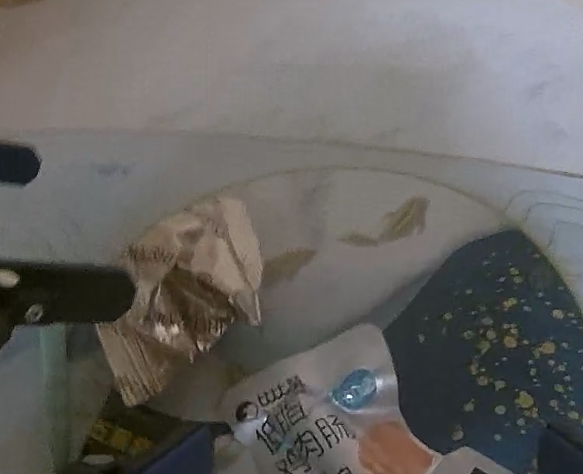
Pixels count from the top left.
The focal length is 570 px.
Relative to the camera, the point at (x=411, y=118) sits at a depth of 36.3cm.
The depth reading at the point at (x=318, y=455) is 19.8cm.
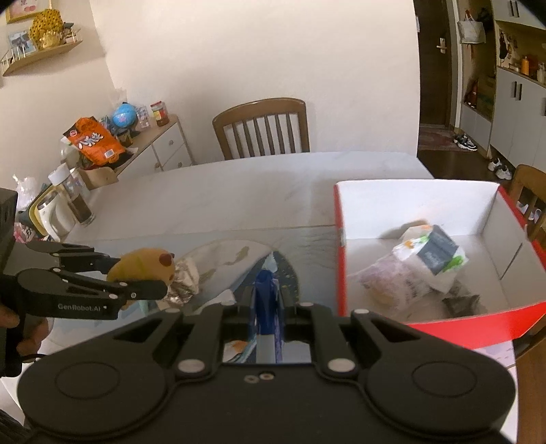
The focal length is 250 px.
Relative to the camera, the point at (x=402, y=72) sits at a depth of 91.5cm.
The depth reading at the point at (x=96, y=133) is 71.0cm.
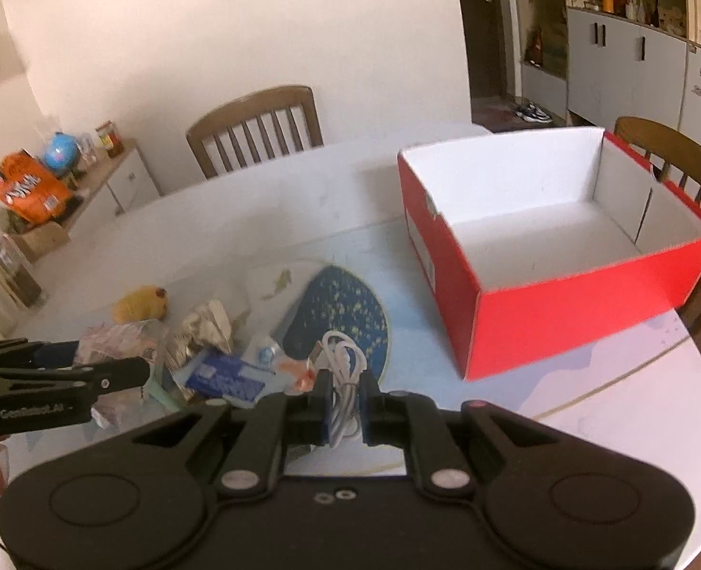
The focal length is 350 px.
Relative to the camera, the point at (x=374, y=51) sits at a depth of 106.5cm.
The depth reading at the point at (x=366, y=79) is 113.4cm.
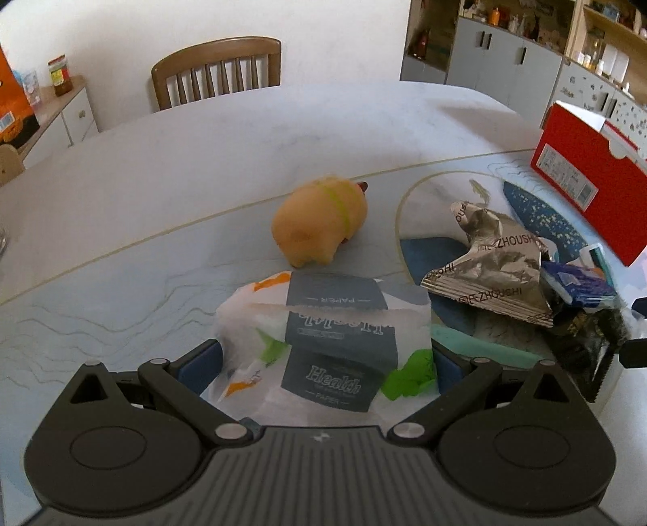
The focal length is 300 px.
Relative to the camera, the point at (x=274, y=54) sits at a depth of 84.5cm.
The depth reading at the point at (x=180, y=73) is 74.4cm.
